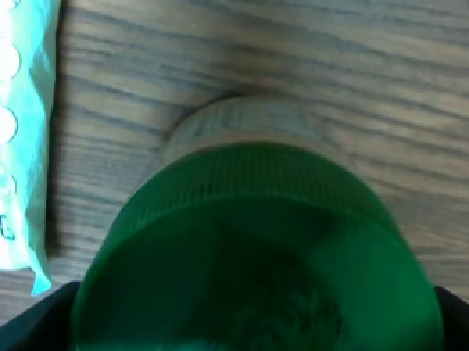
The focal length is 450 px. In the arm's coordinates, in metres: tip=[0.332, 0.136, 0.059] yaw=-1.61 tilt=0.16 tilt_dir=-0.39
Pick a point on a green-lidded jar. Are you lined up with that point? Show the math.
Green-lidded jar: pixel (256, 292)
Going straight down, the gripper lands at: (258, 307)
Offset right in the image: about -0.002 m
Offset up in the image: about 0.017 m
Image right, in the arm's axes = (cos(yaw), sin(yaw)) = (cos(-1.61), sin(-1.61)) = (-0.039, -0.999)
Image up, in the arm's axes = (-sin(yaw), cos(yaw)) = (0.999, -0.039)
Move = offset right * image right + offset up * image up = -0.002 * (-0.039, -0.999) + 0.017 * (0.999, -0.039) = (0.017, 0.001) m
Goal = tip + move = (0.332, 0.136) + (0.017, 0.001) = (0.349, 0.137) m
Length of the move = sqrt(0.017^2 + 0.001^2) = 0.017 m
Lined up (within 0.02 m)? 0.017 < 0.02, so yes
